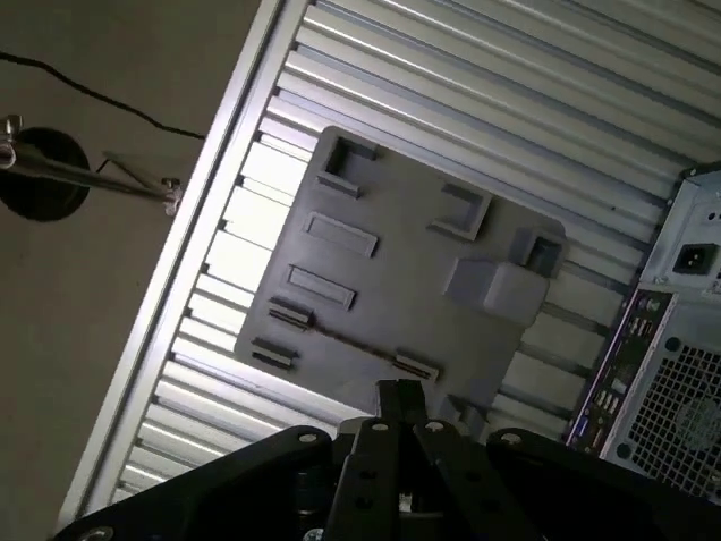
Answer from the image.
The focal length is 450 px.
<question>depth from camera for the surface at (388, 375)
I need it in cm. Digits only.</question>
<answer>36.1</answer>
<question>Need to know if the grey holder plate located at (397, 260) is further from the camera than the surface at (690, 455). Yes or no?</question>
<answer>yes</answer>
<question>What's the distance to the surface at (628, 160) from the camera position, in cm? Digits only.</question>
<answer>37.0</answer>
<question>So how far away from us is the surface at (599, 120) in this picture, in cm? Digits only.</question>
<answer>36.9</answer>
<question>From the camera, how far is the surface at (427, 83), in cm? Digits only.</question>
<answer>36.8</answer>
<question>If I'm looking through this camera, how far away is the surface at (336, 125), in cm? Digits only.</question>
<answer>36.8</answer>
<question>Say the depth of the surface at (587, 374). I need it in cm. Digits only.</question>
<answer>38.2</answer>
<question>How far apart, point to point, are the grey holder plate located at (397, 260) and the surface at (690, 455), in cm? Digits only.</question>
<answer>22.8</answer>
